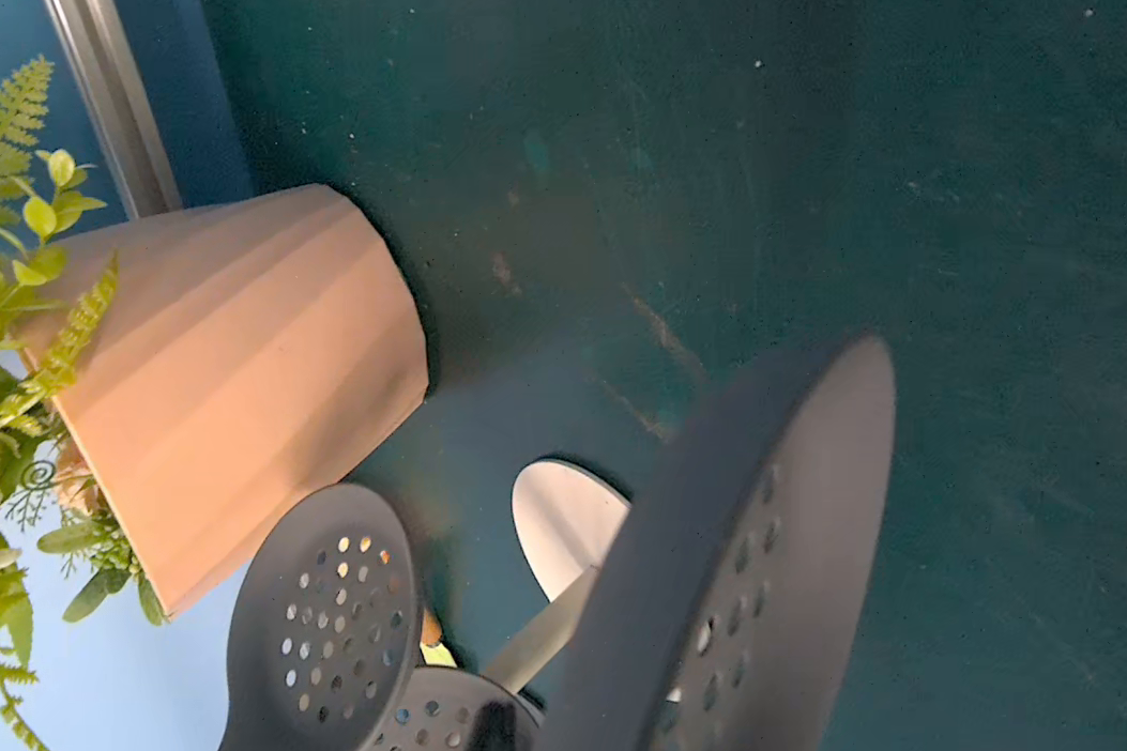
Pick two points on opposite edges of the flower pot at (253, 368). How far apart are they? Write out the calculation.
Physical size ≈ 18.0 cm
Opposite edges: (80, 447), (400, 276)
Size in the image = √((400 - 80)² + (447 - 276)²) = 363 px
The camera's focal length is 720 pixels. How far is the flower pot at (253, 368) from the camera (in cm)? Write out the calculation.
Depth = focal length · physical size / size in the image = 720 · 18.0 / 363 = 35.7 cm
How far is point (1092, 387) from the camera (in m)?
0.178
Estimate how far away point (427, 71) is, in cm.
32.5
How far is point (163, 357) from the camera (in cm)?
33.2
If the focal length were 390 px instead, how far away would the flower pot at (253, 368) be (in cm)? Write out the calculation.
Depth = focal length · physical size / size in the image = 390 · 18.0 / 363 = 19.3 cm
